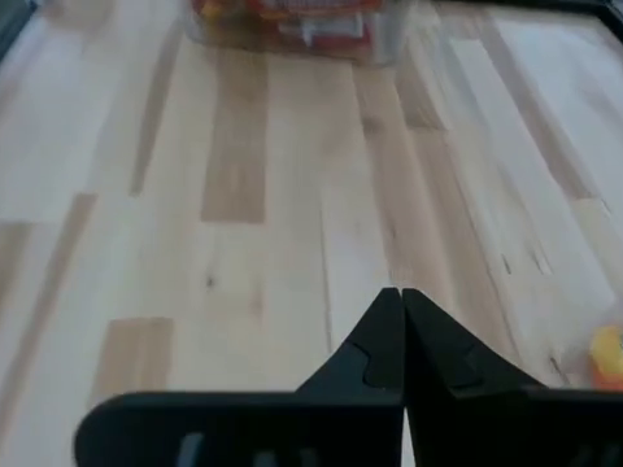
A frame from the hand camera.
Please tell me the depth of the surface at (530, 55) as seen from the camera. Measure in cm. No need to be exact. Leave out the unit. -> 51
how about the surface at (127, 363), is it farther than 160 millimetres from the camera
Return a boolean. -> True
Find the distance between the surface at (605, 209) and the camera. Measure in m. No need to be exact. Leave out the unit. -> 0.35
